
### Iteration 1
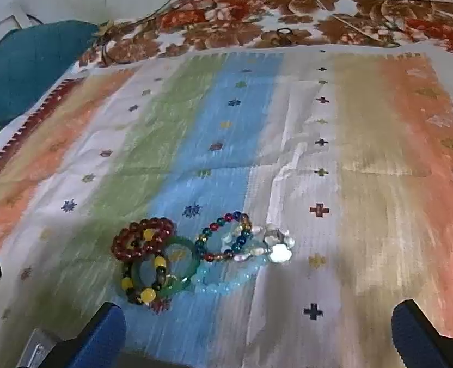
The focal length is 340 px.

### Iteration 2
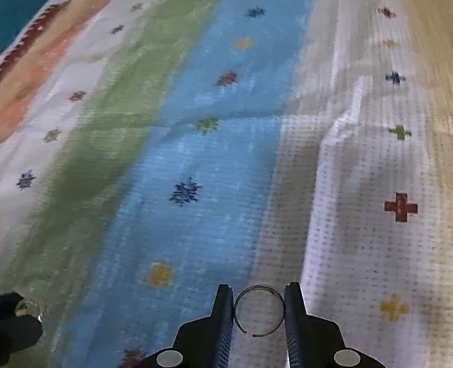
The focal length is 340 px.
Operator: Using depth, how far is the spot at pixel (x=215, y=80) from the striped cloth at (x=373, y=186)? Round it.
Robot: About 7 inches.
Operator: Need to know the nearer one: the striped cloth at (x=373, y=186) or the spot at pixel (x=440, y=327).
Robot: The spot at pixel (x=440, y=327).
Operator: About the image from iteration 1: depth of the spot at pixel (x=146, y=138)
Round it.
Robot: About 20 inches.
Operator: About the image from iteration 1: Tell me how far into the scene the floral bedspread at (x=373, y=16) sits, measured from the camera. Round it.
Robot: About 28 inches.
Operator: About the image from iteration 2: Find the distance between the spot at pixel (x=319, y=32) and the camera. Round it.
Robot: About 11 inches.
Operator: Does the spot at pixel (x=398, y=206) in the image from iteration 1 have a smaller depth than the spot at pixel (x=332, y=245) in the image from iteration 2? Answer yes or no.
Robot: No.
